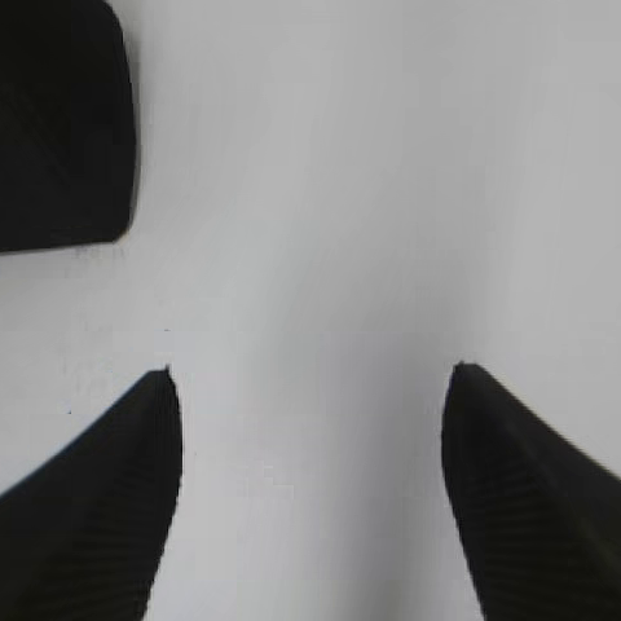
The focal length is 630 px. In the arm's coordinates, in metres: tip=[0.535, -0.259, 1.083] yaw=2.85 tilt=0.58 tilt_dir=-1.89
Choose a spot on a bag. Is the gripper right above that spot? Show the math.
Bag: at (23, 130)
Where the gripper would land: (300, 395)
Offset right in the image ≈ -0.134 m
Offset up in the image ≈ 0.131 m
Image right, in the arm's axes = (cos(yaw), sin(yaw)) = (cos(2.85), sin(2.85)) = (-0.958, 0.287)
Image up, in the arm's axes = (-sin(yaw), cos(yaw)) = (-0.287, -0.958)
Move = offset right × image right + offset up × image up = -0.134 × (-0.958, 0.287) + 0.131 × (-0.287, -0.958) = (0.091, -0.164) m
New position = tip + move = (0.535, -0.259) + (0.091, -0.164) = (0.626, -0.423) m
Distance to move = √(0.091² + (-0.164)²) = 0.188 m
Lined up (within 0.02 m)? 0.188 ≥ 0.02, so no
